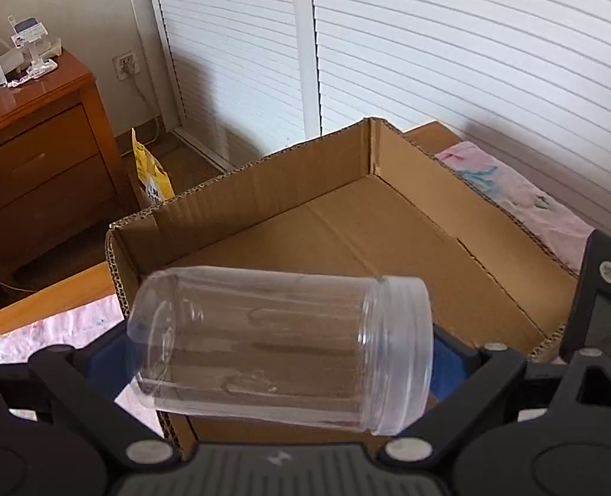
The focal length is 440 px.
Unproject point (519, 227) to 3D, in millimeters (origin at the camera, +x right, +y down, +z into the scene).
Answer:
(141, -11, 267)

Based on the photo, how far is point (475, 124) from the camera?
22.12 inches

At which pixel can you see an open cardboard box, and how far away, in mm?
[343,229], 367 mm

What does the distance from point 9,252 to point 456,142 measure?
1058mm

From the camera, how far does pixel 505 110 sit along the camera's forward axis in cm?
51.0

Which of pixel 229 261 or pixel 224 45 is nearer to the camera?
pixel 229 261

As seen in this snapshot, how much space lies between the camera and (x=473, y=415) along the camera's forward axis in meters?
0.07

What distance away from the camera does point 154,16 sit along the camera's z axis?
1.21m

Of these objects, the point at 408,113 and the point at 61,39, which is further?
the point at 61,39

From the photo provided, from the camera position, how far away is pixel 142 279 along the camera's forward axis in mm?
343

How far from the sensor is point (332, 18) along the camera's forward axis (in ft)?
2.12

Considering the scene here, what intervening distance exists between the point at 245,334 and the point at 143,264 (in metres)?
0.24

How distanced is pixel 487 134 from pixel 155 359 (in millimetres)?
555

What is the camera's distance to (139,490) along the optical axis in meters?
0.05

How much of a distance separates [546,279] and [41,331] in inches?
15.38

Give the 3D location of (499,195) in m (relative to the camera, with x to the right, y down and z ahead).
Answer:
(0.189, -0.048, 0.397)

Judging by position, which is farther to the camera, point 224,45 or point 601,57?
point 224,45

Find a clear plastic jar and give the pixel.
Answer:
(284, 347)

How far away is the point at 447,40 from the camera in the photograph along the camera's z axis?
1.684 feet
